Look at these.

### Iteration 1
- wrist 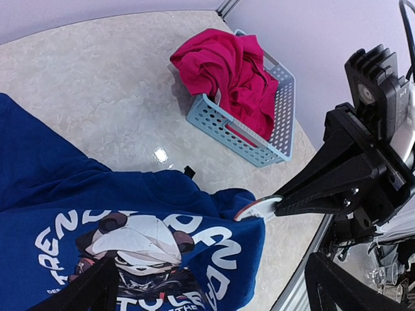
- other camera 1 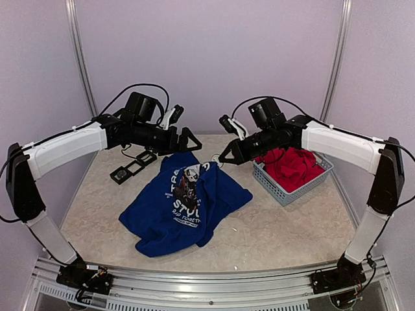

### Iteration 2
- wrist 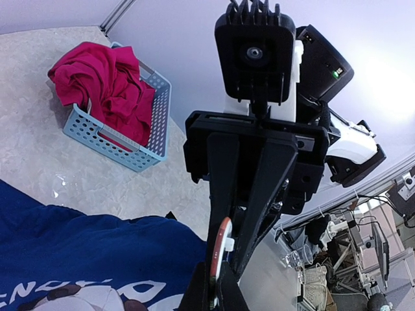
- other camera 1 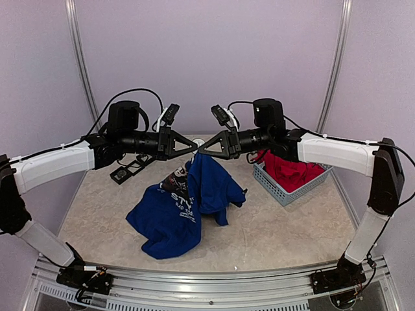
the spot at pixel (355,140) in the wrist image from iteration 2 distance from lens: 0.306 m.
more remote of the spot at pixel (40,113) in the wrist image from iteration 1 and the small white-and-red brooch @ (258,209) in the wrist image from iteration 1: The spot at pixel (40,113) in the wrist image from iteration 1.
